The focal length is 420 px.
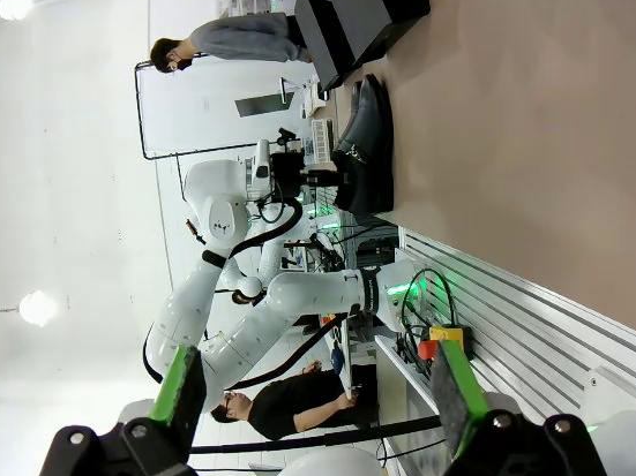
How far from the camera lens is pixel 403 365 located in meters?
1.104

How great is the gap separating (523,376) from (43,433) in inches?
172.28

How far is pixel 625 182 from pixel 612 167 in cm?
1.7

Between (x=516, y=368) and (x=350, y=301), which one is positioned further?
(x=350, y=301)

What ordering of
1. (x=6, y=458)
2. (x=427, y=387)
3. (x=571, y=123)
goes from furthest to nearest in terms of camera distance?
1. (x=6, y=458)
2. (x=427, y=387)
3. (x=571, y=123)

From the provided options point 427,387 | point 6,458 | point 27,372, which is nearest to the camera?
point 427,387

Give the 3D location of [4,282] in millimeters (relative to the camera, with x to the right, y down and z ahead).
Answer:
(-4016, 581, 4265)

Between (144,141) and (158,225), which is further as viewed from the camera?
(158,225)

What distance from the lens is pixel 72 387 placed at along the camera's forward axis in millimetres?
3988

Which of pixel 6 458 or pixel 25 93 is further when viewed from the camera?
pixel 25 93

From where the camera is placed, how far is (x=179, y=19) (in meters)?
4.777

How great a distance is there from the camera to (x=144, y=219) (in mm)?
4863

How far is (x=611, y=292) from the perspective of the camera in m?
0.263

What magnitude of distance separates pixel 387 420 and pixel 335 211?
49.70 inches

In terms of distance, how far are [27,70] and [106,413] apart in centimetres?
432.0

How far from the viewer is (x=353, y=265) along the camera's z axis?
2.114 meters

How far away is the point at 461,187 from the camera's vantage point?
0.510m

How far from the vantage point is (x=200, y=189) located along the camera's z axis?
0.792 metres

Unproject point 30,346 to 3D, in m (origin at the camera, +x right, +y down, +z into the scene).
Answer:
(-3.788, 1.443, 4.473)

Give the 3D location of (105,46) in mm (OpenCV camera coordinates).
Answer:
(-2712, -2475, 4493)

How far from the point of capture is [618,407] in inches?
14.26

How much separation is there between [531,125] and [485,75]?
0.098 metres

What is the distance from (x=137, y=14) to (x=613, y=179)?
5.827m
